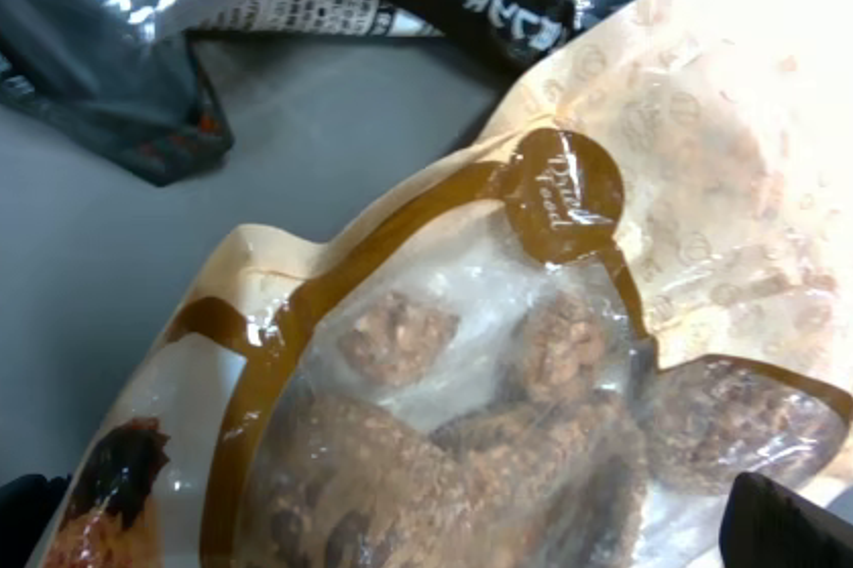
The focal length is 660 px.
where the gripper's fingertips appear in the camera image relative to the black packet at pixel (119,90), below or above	Below.
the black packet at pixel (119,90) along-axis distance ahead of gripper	1.0 in.
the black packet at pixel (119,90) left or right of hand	Left.
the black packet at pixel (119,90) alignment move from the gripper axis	1.5 in left, 2.1 in up.
